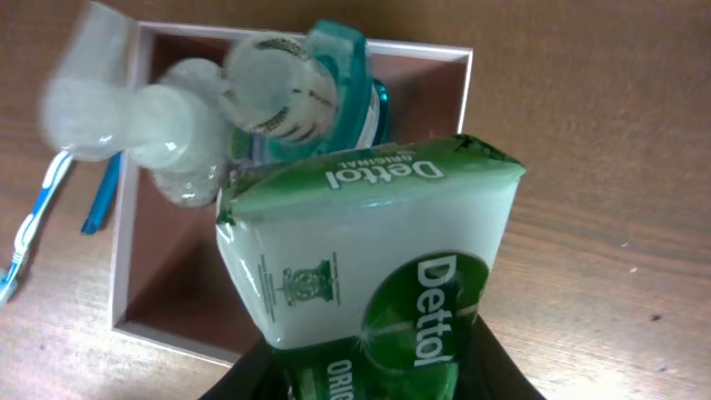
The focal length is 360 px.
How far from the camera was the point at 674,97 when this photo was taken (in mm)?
239

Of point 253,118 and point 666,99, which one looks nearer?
point 253,118

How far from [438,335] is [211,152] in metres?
0.159

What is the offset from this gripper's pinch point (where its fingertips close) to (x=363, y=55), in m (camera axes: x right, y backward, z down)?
(0.005, -0.055, -0.095)

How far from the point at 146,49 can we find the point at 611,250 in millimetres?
334

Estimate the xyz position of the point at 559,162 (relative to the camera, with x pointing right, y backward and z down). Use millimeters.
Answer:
(147, -255, -26)

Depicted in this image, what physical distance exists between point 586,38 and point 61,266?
485mm

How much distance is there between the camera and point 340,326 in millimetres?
65

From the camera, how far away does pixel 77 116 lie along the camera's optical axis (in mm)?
132

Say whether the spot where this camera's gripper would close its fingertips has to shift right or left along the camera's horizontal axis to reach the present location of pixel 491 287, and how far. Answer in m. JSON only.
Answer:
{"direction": "right", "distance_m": 0.104}

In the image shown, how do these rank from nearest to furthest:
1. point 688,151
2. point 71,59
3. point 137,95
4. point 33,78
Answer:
point 71,59, point 137,95, point 688,151, point 33,78

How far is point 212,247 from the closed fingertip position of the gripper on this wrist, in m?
0.243

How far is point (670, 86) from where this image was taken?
0.786 feet

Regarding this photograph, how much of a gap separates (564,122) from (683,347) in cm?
17.4

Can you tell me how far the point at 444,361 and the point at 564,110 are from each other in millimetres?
245

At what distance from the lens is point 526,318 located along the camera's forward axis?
10.41 inches

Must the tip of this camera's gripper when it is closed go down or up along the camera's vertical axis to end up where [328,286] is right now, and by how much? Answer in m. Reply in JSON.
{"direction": "up", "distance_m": 0.020}

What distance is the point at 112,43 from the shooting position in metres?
0.130

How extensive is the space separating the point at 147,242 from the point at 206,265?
0.068 meters

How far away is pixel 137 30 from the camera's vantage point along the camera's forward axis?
0.690 feet

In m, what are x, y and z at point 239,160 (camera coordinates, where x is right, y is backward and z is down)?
(-0.065, -0.209, -0.022)

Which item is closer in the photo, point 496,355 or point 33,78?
point 496,355

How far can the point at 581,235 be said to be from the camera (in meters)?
0.254

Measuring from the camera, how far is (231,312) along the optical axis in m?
0.278

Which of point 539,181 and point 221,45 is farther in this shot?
point 539,181

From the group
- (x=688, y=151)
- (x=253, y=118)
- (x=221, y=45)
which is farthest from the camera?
(x=688, y=151)

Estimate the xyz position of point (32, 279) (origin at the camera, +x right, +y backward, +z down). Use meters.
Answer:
(-0.314, -0.350, 0.079)
